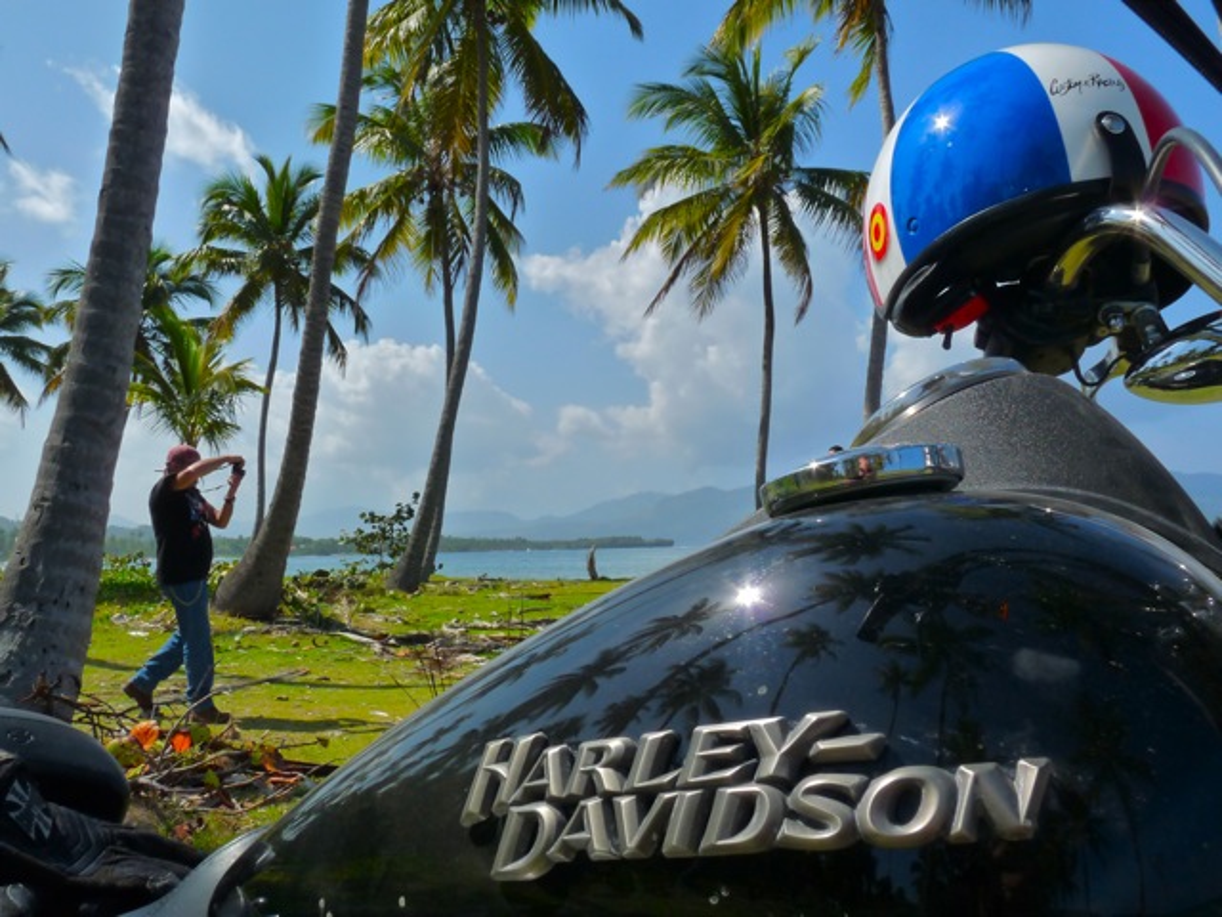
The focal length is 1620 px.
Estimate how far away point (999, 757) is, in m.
0.870
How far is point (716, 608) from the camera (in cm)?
91.8
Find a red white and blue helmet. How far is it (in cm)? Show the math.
Location: (1009, 178)
Endpoints: (867, 274), (1150, 86)
Size in pixels = sqrt((1150 - 867)^2 + (274 - 86)^2) = 340 px
Actual size: about 25.0 cm
Distance = focal length * actual size / size in pixels = 1620 * 25.0 / 340 = 119.1 cm
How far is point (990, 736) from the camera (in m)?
0.873
